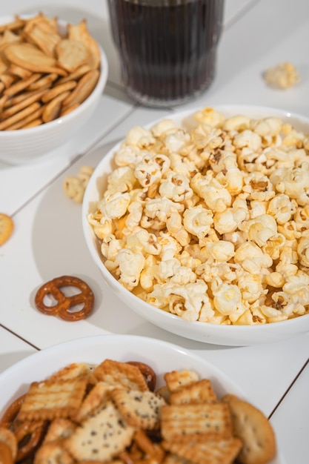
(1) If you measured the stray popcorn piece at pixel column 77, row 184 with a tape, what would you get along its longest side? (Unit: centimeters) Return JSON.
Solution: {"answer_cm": 3.0}
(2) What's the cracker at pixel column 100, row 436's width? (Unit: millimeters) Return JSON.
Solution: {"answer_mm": 36}
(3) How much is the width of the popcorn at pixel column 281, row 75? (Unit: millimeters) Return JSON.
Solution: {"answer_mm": 31}
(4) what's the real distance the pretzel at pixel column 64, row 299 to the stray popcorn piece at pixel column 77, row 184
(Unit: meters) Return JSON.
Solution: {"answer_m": 0.110}
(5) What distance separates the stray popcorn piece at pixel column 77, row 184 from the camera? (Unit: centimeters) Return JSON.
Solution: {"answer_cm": 69.0}
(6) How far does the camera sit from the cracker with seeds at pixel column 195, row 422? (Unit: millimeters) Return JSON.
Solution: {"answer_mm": 499}
